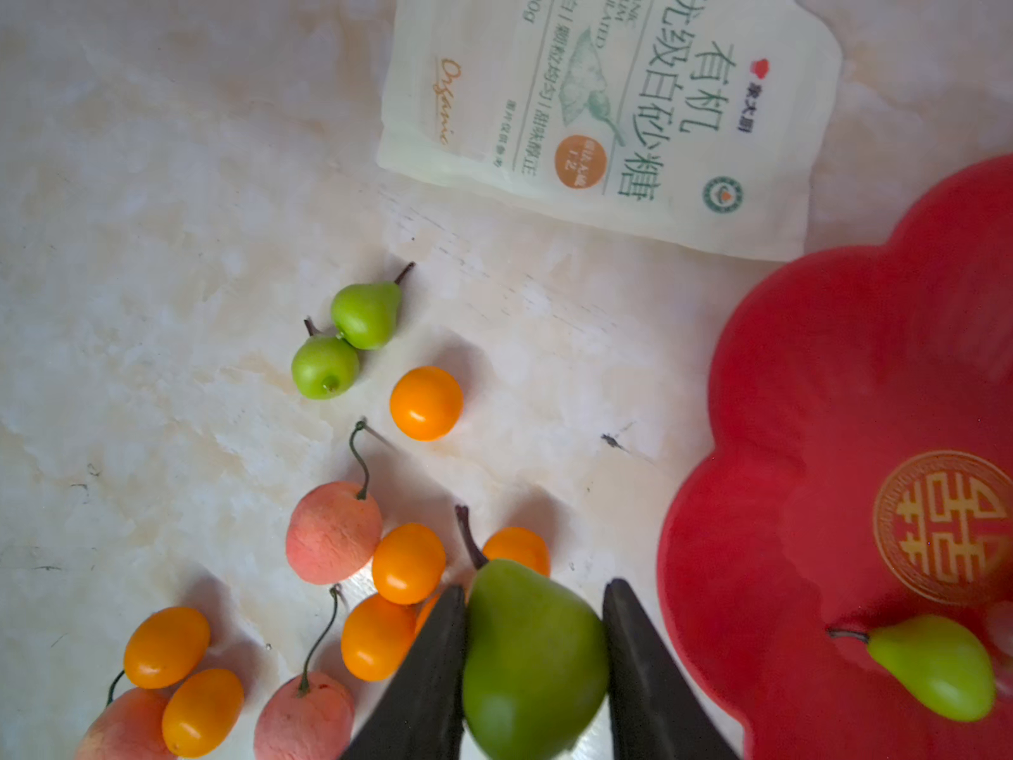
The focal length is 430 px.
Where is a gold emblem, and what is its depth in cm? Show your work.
Position in the image: (952, 526)
Edges: (899, 580), (1002, 470)
Apparent size = sqrt((1002 - 899)^2 + (580 - 470)^2) = 151 px
Real size ≈ 6.1 cm
Depth = focal length * real size / apparent size = 430 * 6.1 / 151 = 17.4 cm
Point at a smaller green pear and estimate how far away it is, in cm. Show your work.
Position in the image: (931, 664)
Edges: (900, 682), (947, 619)
Apparent size = sqrt((947 - 900)^2 + (682 - 619)^2) = 79 px
Real size ≈ 2.9 cm
Depth = focal length * real size / apparent size = 430 * 2.9 / 79 = 15.8 cm
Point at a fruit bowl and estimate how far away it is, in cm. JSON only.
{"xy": [931, 330], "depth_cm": 17.9}
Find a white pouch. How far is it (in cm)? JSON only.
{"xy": [608, 111], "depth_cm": 20.7}
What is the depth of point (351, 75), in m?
0.237
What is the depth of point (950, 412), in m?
0.183
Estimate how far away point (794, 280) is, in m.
0.152
